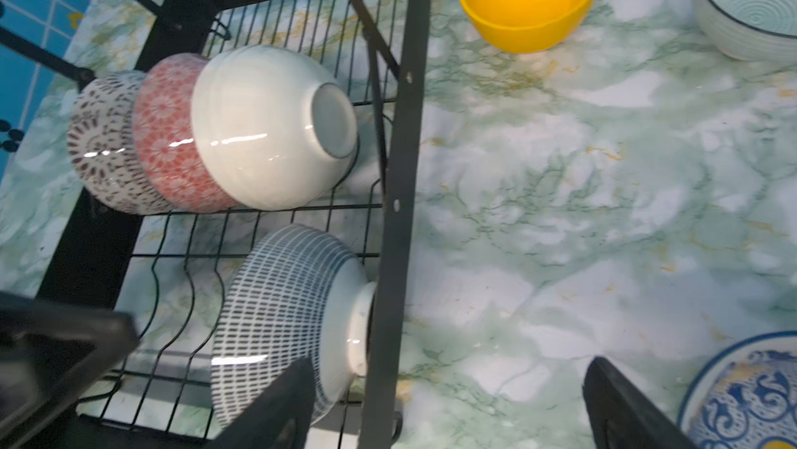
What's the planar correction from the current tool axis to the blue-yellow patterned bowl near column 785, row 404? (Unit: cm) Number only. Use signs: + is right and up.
19.0, -9.2
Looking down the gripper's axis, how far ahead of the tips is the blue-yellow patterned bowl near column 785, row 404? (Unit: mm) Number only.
50
